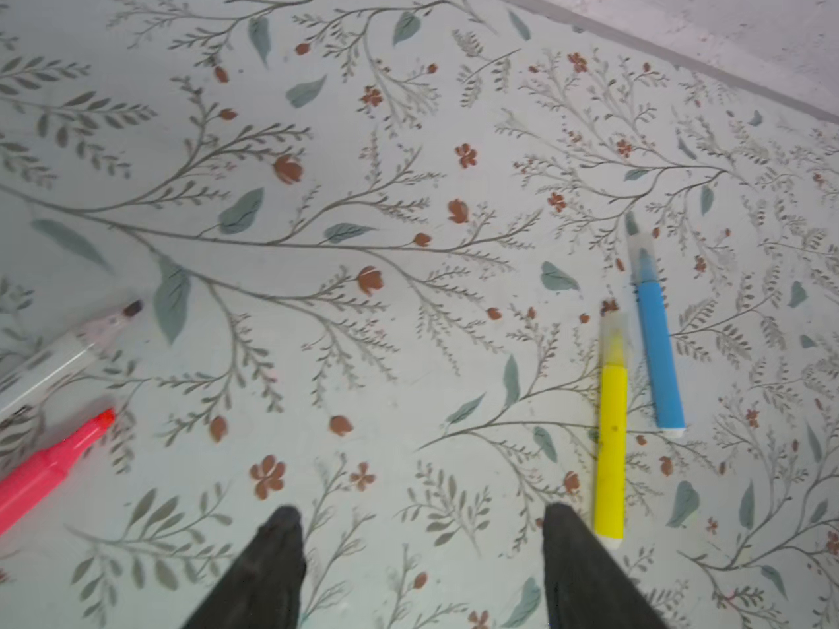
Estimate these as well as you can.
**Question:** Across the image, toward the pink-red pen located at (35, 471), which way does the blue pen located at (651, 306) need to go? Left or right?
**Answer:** left

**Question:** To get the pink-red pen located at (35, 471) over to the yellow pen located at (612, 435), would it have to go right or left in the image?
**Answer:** right

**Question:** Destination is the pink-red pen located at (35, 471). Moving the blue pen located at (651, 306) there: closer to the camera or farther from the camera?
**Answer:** closer

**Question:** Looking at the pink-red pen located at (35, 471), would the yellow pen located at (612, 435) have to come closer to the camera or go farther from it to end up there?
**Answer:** closer

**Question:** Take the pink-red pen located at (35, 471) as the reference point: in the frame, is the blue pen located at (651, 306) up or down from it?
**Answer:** up

